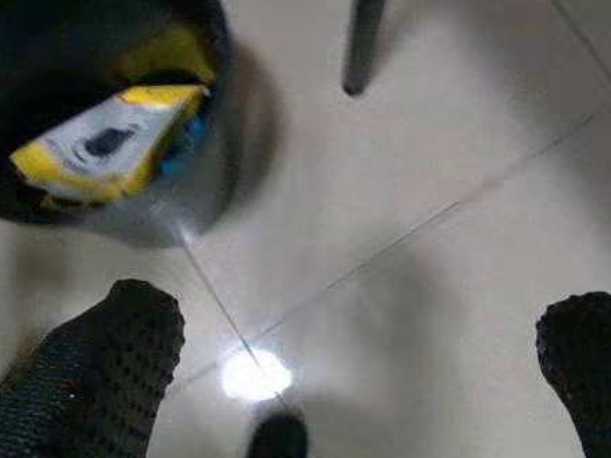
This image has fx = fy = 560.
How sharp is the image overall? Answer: Somewhat blurry and grainy
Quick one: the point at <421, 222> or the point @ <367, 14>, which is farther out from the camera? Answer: The point at <421, 222>
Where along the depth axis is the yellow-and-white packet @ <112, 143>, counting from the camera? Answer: 58.3 centimetres
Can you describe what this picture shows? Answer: A view down at a pale tiled floor, with a dark bin holding a yellow-and-white packet at the upper left and two dark textured gripper fingers at the lower edges.
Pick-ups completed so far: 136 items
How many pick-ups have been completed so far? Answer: 136 items
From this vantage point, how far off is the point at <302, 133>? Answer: 66.4 centimetres
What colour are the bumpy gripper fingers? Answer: Black
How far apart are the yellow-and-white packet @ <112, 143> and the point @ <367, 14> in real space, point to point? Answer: 28.3 centimetres
